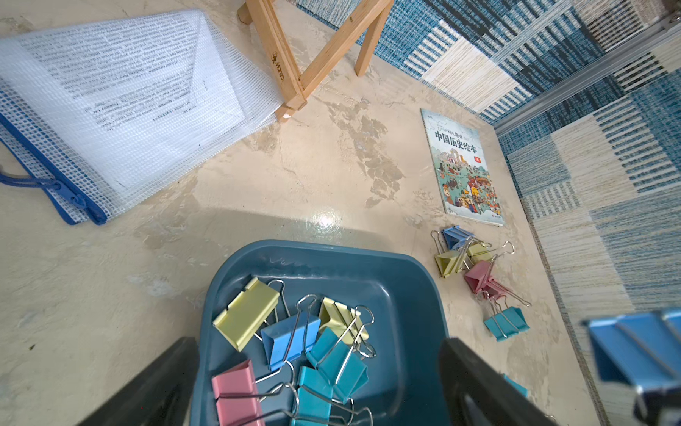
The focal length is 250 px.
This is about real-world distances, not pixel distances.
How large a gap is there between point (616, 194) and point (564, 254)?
0.158 metres

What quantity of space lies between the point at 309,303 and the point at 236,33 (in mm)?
348

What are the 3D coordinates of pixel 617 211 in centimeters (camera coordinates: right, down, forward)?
(60.8, -0.5, 60.8)

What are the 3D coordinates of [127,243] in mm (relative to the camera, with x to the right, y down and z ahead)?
(-173, 23, 194)

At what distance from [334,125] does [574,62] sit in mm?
673

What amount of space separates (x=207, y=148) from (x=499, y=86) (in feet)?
2.461

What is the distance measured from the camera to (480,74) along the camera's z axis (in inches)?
25.72

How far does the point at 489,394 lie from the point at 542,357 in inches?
22.51

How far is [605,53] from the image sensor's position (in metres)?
0.644

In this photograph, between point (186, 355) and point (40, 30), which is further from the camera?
point (40, 30)

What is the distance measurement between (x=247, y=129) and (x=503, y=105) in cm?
76.0

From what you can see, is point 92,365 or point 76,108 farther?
point 76,108

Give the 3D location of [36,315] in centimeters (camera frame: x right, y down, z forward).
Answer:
(-20.0, 6.4, 15.4)

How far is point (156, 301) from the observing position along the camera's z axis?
19.3cm

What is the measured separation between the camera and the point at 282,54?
0.288 m

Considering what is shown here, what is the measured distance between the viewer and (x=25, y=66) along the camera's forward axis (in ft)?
0.587

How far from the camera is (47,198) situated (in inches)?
6.81

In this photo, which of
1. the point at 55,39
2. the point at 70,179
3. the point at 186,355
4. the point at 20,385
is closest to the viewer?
the point at 186,355

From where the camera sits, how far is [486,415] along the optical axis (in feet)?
0.252

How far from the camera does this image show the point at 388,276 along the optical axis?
30.4 cm

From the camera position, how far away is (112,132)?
0.677 ft

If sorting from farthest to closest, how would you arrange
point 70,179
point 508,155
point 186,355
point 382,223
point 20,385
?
point 508,155, point 382,223, point 70,179, point 20,385, point 186,355

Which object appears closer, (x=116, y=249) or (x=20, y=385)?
(x=20, y=385)
